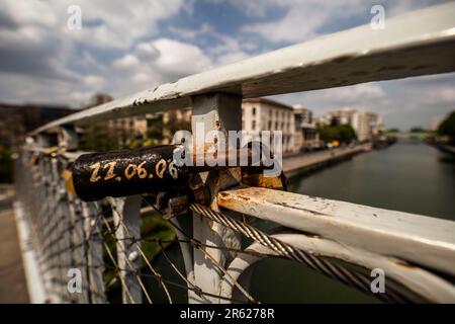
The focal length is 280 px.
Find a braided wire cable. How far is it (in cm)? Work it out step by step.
Location: (299, 254)
Endpoints: (190, 206), (411, 301)
Size in the image = sqrt((411 - 190)^2 + (301 - 206)^2) = 241 px
True size: about 15.0 cm
Distance from the camera = focal length * true size / size in the image = 280 * 15.0 / 241 = 17.4 cm
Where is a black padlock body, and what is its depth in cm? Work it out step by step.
Location: (128, 172)
Endpoints: (73, 178), (192, 167)
Size in the image = sqrt((192 - 73)^2 + (178 - 167)^2) = 120 px
True size: about 7.9 cm
Distance from the camera = focal length * true size / size in the image = 280 * 7.9 / 120 = 18.4 cm
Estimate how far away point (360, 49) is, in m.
0.17
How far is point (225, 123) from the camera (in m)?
0.19
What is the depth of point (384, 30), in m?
0.17
